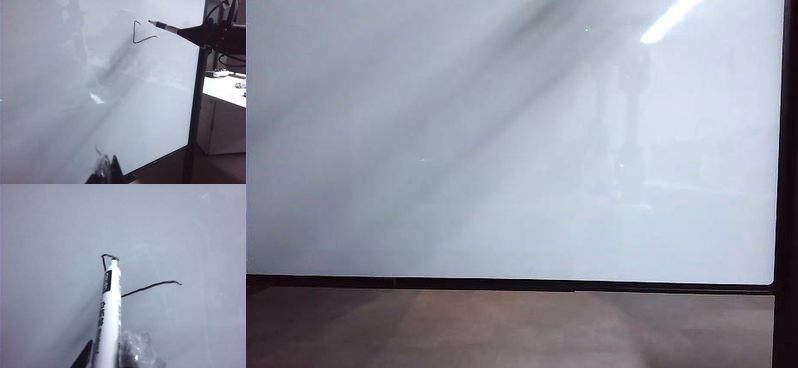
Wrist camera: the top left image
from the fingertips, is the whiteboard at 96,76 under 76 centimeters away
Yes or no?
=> Yes
